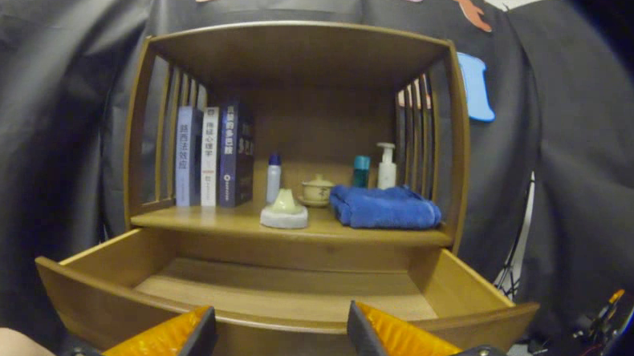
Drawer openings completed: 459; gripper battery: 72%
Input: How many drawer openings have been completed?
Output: 459 drawer openings
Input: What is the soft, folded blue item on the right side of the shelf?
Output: It is a folded blue towel.
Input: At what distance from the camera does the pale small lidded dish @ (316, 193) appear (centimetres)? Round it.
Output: 60 centimeters.
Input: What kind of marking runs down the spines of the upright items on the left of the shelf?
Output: The spines have Chinese characters printed down them.
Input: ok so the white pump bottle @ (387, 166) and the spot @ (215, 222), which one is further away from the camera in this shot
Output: The white pump bottle.
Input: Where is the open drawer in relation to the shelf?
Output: The open drawer is below the shelf.
